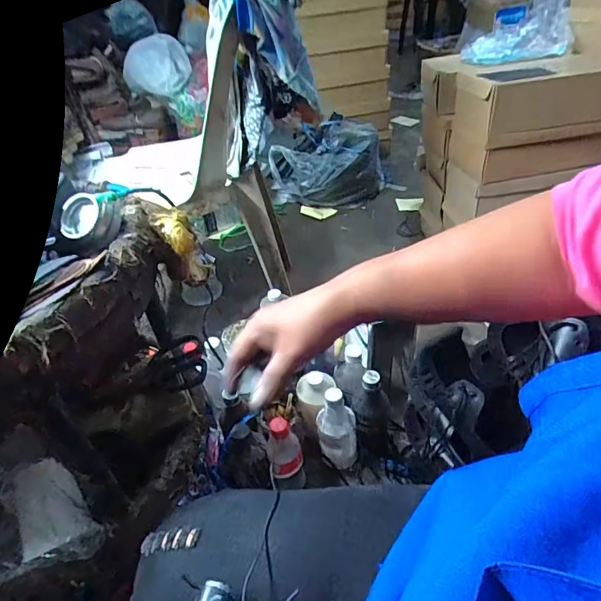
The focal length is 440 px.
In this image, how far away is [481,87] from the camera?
91.4cm

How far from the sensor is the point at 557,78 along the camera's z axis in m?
0.91

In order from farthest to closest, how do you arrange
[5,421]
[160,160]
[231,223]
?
[231,223]
[160,160]
[5,421]

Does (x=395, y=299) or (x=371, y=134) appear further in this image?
(x=371, y=134)

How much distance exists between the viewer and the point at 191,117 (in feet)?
5.15

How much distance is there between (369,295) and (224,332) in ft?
2.29

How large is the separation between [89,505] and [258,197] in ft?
2.36

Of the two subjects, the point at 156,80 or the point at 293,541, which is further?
the point at 156,80

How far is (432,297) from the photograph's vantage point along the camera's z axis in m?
0.35

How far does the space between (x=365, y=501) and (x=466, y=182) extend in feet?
2.87

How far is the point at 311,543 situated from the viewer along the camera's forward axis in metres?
0.31

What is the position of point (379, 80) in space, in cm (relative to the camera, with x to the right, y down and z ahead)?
(30.7, -85.7, 170.6)

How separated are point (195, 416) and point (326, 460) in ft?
1.06

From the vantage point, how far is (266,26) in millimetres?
721

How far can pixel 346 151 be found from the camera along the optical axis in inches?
60.67

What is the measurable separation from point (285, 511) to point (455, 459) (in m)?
0.40

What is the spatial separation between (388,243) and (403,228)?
0.09m

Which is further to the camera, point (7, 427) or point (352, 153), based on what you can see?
point (352, 153)

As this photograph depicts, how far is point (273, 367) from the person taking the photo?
36.9cm

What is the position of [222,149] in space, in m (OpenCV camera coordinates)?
(-0.149, -0.289, 0.842)

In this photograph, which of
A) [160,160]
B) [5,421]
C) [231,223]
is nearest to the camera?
[5,421]

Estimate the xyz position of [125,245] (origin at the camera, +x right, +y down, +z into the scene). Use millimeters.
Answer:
(-172, -54, 430)

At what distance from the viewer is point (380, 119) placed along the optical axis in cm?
174.6
